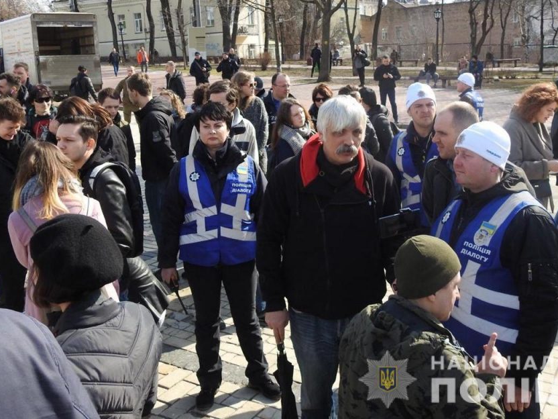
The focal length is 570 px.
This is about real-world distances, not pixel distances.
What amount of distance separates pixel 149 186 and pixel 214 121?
252 cm

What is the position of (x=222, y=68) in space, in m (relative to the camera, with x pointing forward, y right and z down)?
(25.59, -2.54, -6.35)

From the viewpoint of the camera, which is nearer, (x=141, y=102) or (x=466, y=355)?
(x=466, y=355)

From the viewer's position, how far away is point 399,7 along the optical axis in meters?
63.4

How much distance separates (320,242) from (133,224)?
138 cm

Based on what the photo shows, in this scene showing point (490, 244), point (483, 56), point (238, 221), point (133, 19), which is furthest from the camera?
point (133, 19)

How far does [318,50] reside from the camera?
1244 inches

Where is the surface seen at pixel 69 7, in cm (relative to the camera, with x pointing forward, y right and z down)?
(6397, -2335, -2248)

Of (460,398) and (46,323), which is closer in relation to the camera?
(460,398)

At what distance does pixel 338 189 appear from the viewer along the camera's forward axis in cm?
287

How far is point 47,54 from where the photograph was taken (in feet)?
77.7

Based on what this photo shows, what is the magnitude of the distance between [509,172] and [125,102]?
592 centimetres

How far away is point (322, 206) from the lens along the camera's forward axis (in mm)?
2869

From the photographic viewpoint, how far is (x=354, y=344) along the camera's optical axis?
2045mm

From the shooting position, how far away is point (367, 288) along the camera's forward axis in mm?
2977

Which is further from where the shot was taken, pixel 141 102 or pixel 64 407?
pixel 141 102

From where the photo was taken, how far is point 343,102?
2.80 m

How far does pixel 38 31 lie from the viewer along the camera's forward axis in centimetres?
2266

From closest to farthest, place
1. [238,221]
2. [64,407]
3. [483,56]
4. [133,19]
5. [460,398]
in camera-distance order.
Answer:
[64,407], [460,398], [238,221], [483,56], [133,19]

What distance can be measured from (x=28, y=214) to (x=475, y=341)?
2.35 meters

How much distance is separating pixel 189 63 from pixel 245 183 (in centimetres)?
4144

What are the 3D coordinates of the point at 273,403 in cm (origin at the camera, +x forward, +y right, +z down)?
(391, -3, 133)

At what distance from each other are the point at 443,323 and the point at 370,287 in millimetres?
430
